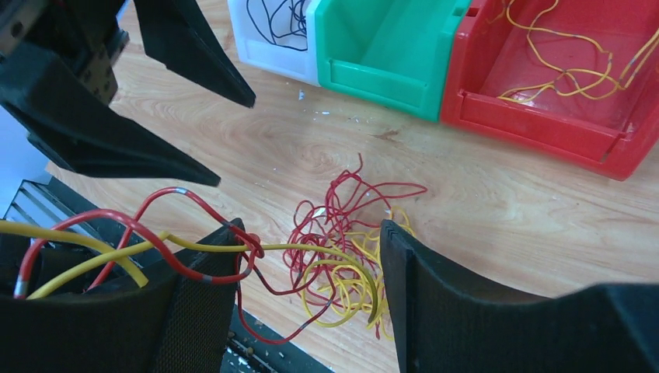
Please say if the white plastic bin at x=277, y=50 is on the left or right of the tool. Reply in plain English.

Aligning the TCP with the white plastic bin at x=277, y=50 requires a shift to the left.

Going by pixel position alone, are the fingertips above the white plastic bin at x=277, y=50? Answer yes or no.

No.

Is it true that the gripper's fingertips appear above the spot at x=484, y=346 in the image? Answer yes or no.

Yes.

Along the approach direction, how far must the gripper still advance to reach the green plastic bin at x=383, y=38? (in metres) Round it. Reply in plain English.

Depth-wise, along the approach, the green plastic bin at x=383, y=38 lies in front of the fingers by 0.25 metres.

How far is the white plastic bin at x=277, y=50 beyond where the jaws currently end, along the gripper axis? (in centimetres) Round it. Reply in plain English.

The forward offset of the white plastic bin at x=277, y=50 from the gripper's fingertips along the tool axis is 24 centimetres.

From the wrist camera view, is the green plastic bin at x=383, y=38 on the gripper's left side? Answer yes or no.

no

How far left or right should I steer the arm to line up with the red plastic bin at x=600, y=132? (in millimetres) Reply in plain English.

The side offset from the fingertips to the red plastic bin at x=600, y=132 works out to 168 millimetres right.

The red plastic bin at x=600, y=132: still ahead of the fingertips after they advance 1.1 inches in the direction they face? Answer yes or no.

yes

